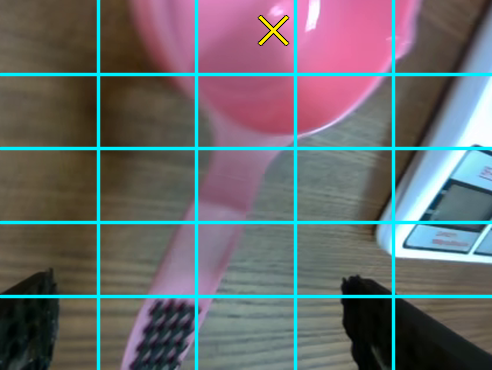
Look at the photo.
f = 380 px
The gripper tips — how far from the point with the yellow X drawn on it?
0.079 metres

